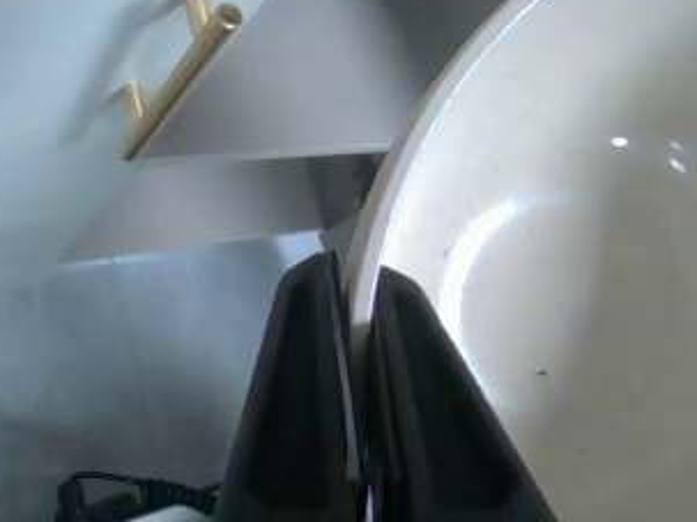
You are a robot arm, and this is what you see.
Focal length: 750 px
> what is distance between the spot at [672, 178] and the spot at [613, 435]
Measure in inches. Return JSON.
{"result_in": 2.6}
> Tell me how far into the scene the spot at [452, 210] sits, measured from the camera. Measure in inches. Return JSON.
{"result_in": 6.9}
> How far from the camera would you say the spot at [514, 302] is? Measure in inches. Return JSON.
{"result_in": 7.5}
> At what distance from the camera does the spot at [672, 178] appear? Measure in inches. Return JSON.
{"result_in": 7.8}
> Distance of the spot at [592, 431] from the lens? Measure in inches. Return JSON.
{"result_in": 7.6}
> Depth to the spot at [647, 382], please. Measure in inches. Return JSON.
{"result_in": 7.8}
> How far are the spot at [647, 382] and the spot at [452, 210] from each other? Measure in inches. Return JSON.
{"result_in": 2.9}
> Is the separation between the spot at [585, 141] and the camera under 5.7 inches? Return JSON.
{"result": false}
